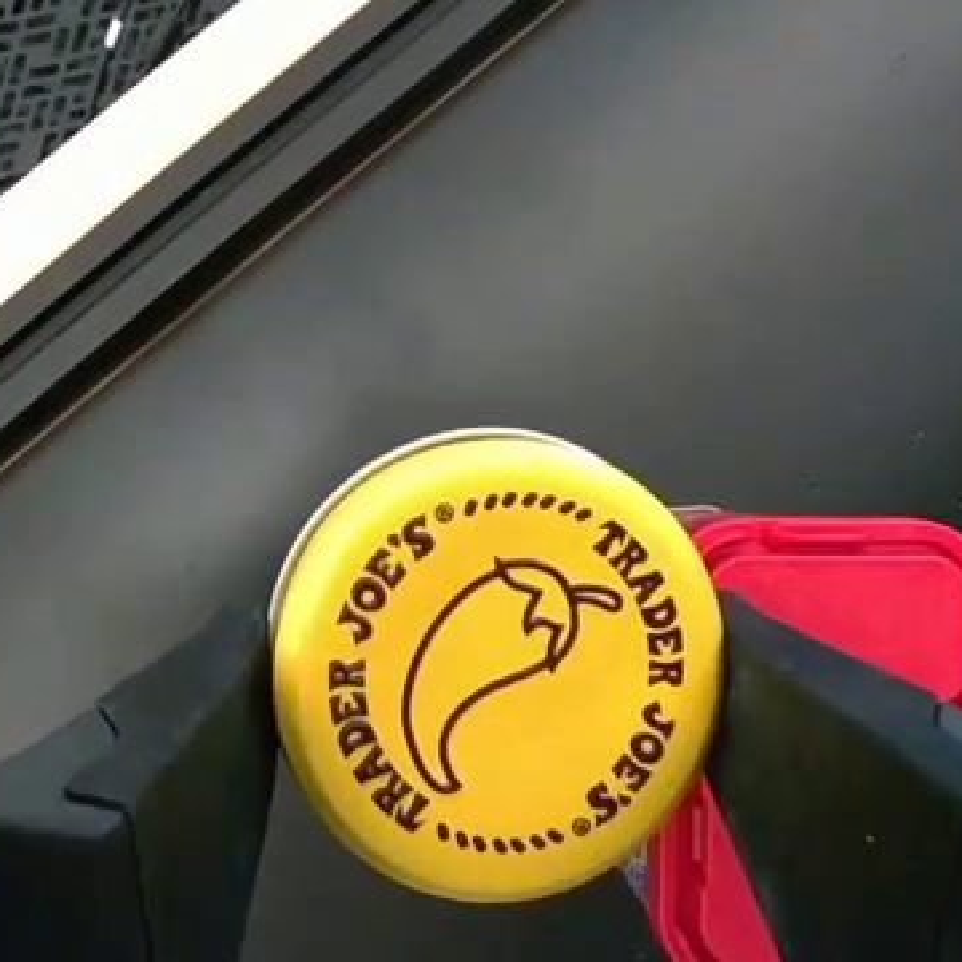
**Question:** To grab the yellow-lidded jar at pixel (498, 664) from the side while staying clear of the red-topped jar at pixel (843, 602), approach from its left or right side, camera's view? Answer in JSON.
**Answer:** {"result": "left"}

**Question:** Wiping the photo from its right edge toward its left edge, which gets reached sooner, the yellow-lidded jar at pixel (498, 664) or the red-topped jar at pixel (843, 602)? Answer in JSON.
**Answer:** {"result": "the red-topped jar"}

